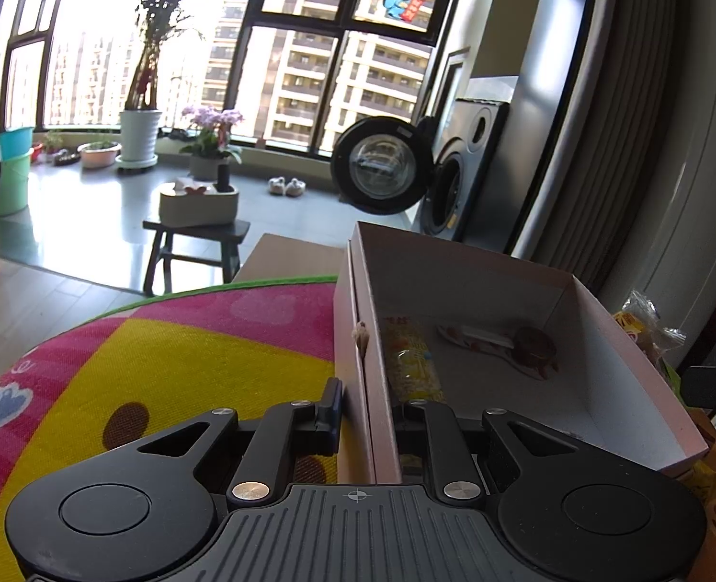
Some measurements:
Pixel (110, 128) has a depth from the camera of 2136 mm.
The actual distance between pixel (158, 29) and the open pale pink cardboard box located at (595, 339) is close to 2711 mm.
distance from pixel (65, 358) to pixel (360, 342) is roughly 183 mm
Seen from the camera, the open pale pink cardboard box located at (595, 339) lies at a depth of 230 mm.
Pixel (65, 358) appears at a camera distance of 162 mm.
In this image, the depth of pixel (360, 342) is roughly 134 mm.
